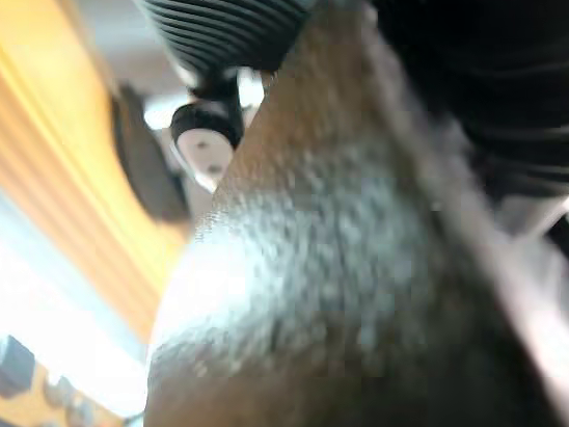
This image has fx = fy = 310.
1. For the spot at (483, 320) and the spot at (547, 140), which is farther from the camera?
spot at (547, 140)
2. What's the depth to the spot at (460, 92) in cm? Number only.
6.3
3. What's the distance to the spot at (195, 277) from the camera position in cm? Number only.
7.7
